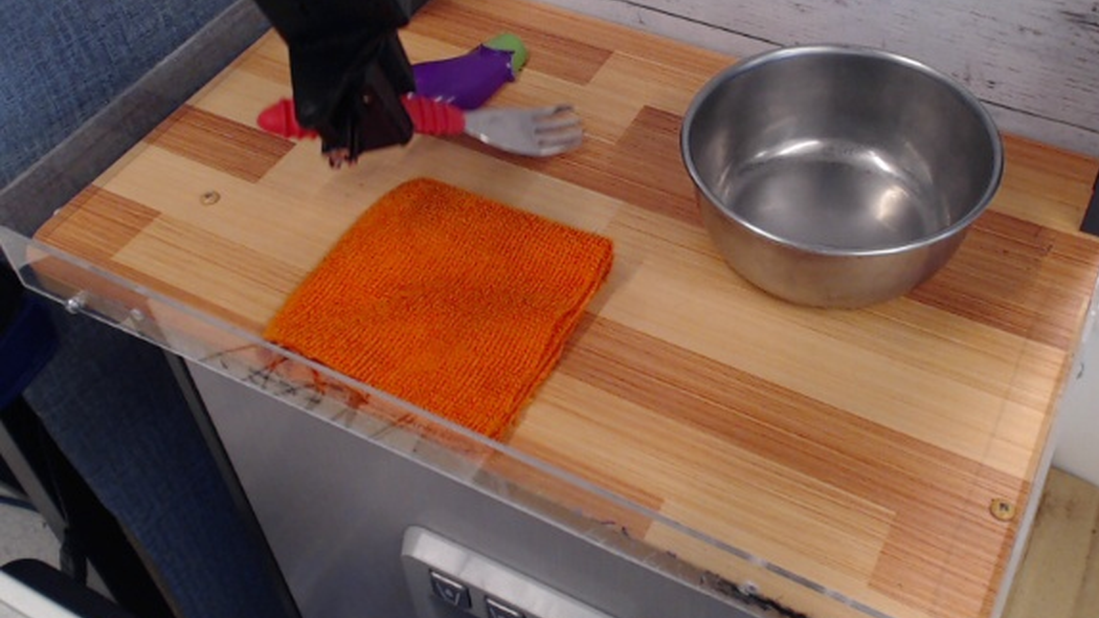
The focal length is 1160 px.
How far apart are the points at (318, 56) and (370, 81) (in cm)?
2.1
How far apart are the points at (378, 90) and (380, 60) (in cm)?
4.5
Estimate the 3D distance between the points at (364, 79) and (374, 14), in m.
0.027
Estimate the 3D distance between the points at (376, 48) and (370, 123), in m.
0.033
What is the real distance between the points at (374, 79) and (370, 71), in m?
0.003
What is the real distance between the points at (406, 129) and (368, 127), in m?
0.015
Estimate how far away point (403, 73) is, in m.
0.485
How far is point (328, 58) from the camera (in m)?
0.417
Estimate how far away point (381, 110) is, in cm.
44.0
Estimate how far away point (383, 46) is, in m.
0.470
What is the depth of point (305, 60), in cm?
42.0
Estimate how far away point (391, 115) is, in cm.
44.6
